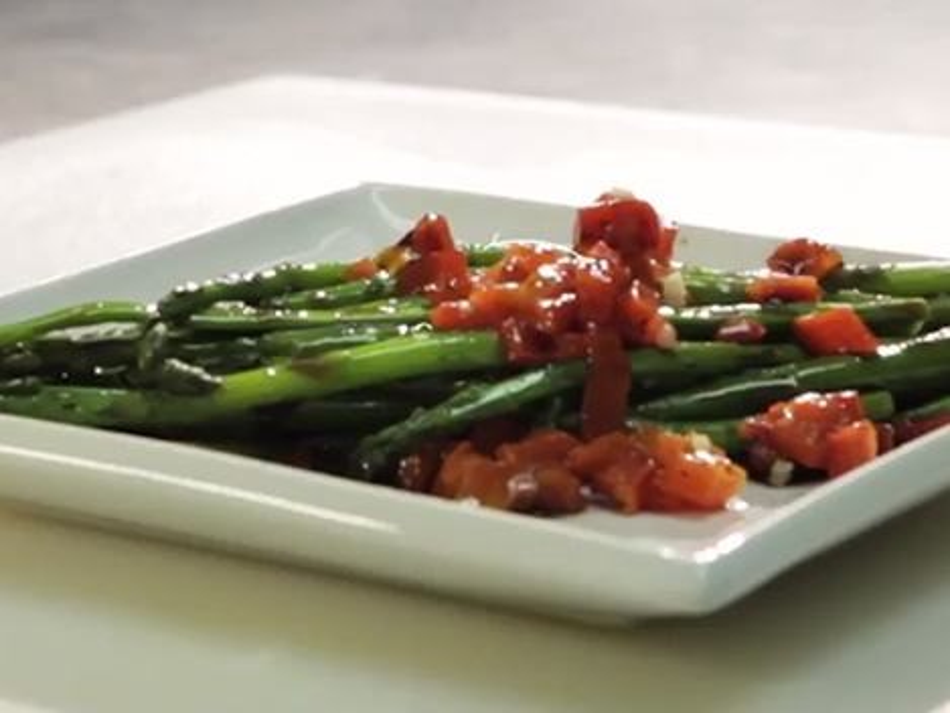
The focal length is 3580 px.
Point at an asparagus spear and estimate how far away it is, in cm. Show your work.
Pixel: (553, 383)
Edges: (363, 440), (793, 347)
Size in pixels = sqrt((793 - 363)**2 + (440 - 347)**2) = 440 px
Actual size ~ 12.0 cm
Distance from the camera = focal length * actual size / size in pixels = 3580 * 12.0 / 440 = 97.6 cm
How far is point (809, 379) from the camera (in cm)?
100.3
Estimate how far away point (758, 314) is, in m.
1.020
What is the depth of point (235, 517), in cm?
92.1
